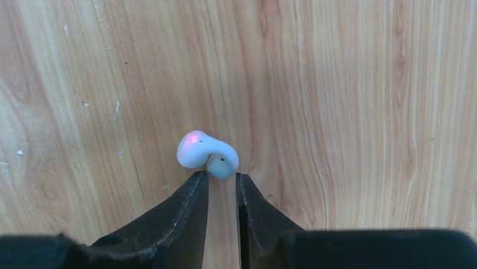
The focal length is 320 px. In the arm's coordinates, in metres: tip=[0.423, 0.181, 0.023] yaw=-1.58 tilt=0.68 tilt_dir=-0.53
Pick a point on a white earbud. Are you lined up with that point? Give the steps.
White earbud: at (203, 149)
Where the gripper would land if lowered vertically: (220, 179)
Offset right in the image ≈ -0.007 m
Offset up in the image ≈ 0.016 m
Image right, in the arm's axes = (cos(yaw), sin(yaw)) = (cos(-1.58), sin(-1.58)) = (-0.009, -1.000)
Image up, in the arm's axes = (-sin(yaw), cos(yaw)) = (1.000, -0.009)
Move = offset right * image right + offset up * image up = -0.007 * (-0.009, -1.000) + 0.016 * (1.000, -0.009) = (0.016, 0.007) m
Target = tip + move = (0.423, 0.181) + (0.016, 0.007) = (0.439, 0.188) m
Length of the move = sqrt(0.016^2 + 0.007^2) = 0.017 m
Lined up (within 0.02 m)? 0.017 < 0.02, so yes
